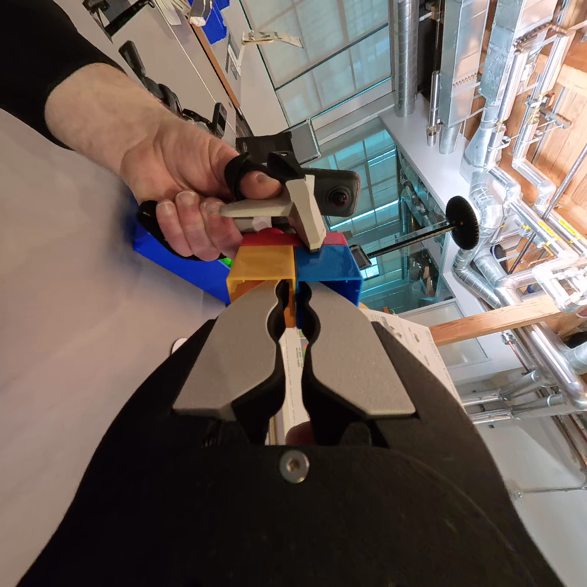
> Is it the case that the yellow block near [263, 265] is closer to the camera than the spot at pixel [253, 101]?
Yes.
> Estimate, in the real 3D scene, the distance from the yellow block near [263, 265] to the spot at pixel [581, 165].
Around 387.1 cm.
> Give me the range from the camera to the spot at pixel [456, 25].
Around 247.8 cm.
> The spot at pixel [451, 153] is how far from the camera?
Around 356.1 cm.
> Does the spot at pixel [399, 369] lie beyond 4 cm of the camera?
Yes.
